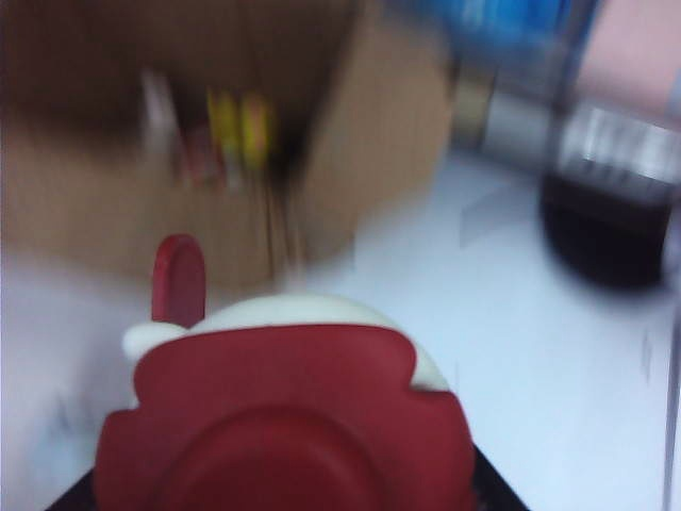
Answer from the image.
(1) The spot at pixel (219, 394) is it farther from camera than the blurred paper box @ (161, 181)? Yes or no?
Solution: no
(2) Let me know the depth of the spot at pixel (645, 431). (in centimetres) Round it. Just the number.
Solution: 32
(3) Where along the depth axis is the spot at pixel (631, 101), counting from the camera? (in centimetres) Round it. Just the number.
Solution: 25
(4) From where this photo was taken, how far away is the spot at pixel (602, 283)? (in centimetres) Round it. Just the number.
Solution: 36
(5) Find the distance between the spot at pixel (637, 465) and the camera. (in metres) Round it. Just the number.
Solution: 0.31
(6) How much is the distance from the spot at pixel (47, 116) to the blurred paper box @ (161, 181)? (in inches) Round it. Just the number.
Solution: 5
